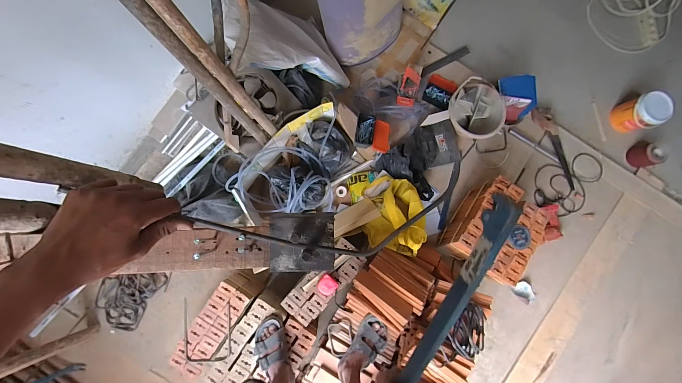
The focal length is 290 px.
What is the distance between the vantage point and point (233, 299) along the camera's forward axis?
1081mm

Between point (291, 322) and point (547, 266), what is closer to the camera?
point (291, 322)

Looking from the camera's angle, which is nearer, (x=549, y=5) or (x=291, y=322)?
(x=291, y=322)

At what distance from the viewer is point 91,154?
3.561 feet

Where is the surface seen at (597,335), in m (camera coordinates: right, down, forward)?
(1.217, 0.685, 1.362)

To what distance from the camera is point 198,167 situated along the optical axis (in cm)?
130.1

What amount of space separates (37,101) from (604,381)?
8.025 ft

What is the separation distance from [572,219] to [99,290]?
223.2 centimetres

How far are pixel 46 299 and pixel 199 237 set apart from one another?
168mm

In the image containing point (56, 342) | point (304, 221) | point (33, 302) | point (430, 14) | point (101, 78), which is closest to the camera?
point (33, 302)

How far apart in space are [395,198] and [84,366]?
1.52m

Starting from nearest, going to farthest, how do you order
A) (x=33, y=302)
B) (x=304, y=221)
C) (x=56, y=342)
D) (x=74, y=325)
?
(x=33, y=302) < (x=304, y=221) < (x=56, y=342) < (x=74, y=325)

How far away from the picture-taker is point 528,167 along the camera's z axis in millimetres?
1434

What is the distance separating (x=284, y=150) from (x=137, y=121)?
61.5 cm

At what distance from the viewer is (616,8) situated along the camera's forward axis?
1533 mm

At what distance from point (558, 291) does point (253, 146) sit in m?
1.60

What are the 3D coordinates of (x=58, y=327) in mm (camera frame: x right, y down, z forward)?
(-1223, 590, 1239)

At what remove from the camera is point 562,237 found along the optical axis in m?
1.38

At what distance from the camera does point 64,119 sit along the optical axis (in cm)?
93.1

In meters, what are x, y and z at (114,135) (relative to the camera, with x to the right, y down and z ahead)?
(-0.900, -0.222, 1.140)

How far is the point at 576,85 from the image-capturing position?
1.51m

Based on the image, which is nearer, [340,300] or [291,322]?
[291,322]

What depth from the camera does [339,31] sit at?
1.24 meters
